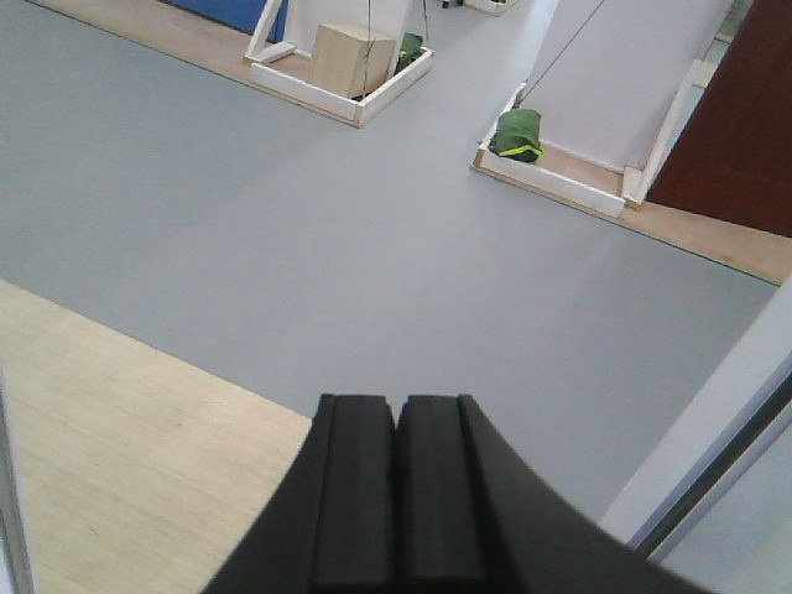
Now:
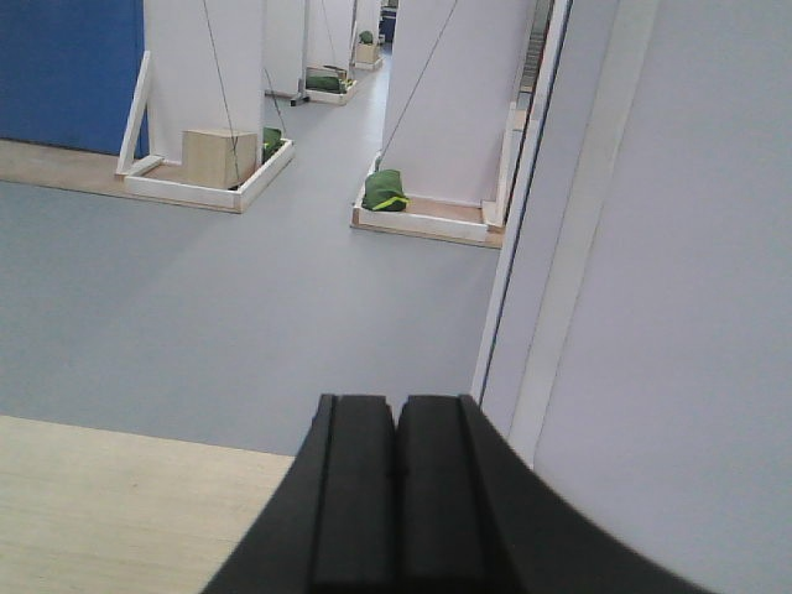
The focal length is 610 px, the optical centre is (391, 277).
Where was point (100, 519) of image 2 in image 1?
[135, 456]
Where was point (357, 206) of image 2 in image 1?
[482, 146]
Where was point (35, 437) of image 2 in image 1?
[96, 344]
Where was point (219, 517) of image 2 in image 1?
[252, 487]
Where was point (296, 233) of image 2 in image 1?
[411, 163]
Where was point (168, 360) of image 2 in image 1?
[246, 286]
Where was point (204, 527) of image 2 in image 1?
[234, 495]
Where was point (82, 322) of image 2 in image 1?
[173, 221]
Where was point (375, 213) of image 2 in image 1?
[501, 159]
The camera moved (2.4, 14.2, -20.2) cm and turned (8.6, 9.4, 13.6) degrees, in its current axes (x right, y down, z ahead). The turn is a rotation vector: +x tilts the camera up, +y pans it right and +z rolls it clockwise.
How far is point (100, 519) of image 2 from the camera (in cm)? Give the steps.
Match in image 1: (135, 456)
Lens distortion: small
Without the rotation = (135, 456) rotated by (-8.6, -9.4, -13.6) degrees = (56, 660)
Disparity in y = 660 − 519 = 141 px
Pixels from centre = 660 − 277 = 383 px
Depth = (focal length × move down − pixels from centre × move ahead) ÷ disparity = (610 × 14.2 − 383 × (-20.2)) ÷ 141 = (8662 − (-7736.6)) ÷ 141 = 16398.6 ÷ 141 = 116.3 cm
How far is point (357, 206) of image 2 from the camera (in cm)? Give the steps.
Match in image 1: (482, 146)
Lens distortion: small
Without the rotation = (482, 146) rotated by (-8.6, -9.4, -13.6) degrees = (359, 234)
Disparity in y = 234 − 206 = 28 px
Pixels from centre = 234 − 277 = -43 px
Depth = (focal length × move down − pixels from centre × move ahead) ÷ disparity = (610 × 14.2 − (-43) × (-20.2)) ÷ 28 = (8662 − 868.6) ÷ 28 = 7793.4 ÷ 28 = 278.3 cm
